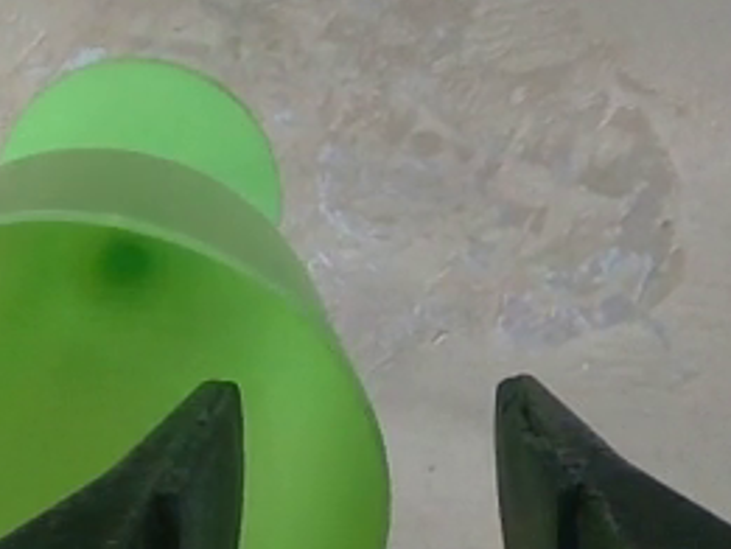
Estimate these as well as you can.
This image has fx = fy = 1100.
Prompt: Roughly how much farther back than the spot at pixel (614, 536) is the spot at pixel (152, 149)? (in centimetres)
Response: 20

Prompt: please estimate depth for the spot at pixel (287, 169)
(in centimetres)
Response: 30

Prompt: For this image, determine the depth of the spot at pixel (270, 183). (in centimetres)
Response: 30

Prompt: Depth to the spot at pixel (544, 320), please. (in centimetres)
Response: 32

